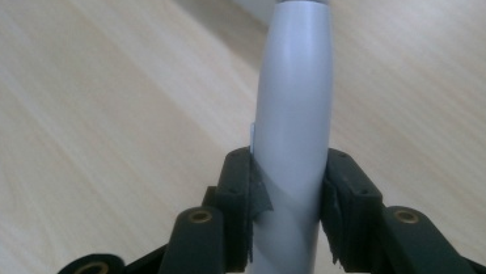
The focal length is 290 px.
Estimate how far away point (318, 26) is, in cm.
8.4
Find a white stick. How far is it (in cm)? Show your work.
Pixel: (294, 125)
Endpoints: (251, 148), (326, 153)
Size in the image = sqrt((326 - 251)**2 + (153 - 148)**2) = 75 px
True size ~ 2.4 cm
Distance = focal length * true size / size in the image = 290 * 2.4 / 75 = 9.3 cm
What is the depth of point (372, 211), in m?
0.07
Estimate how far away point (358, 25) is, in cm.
23.3
